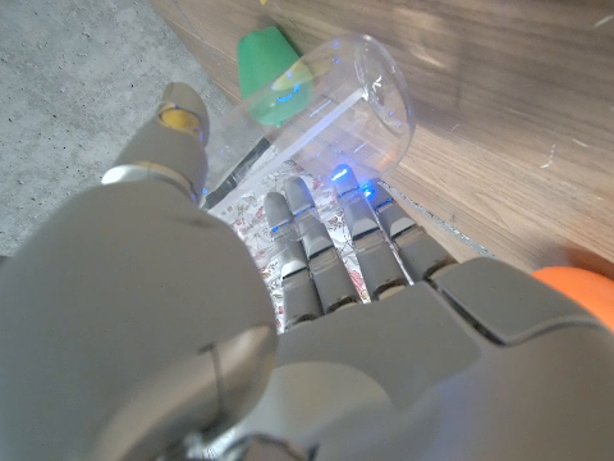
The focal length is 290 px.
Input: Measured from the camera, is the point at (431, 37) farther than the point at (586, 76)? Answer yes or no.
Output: Yes
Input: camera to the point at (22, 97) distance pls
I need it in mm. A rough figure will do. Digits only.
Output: 645
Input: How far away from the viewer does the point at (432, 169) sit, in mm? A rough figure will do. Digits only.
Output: 248
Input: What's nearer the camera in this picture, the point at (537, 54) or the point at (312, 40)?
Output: point at (537, 54)
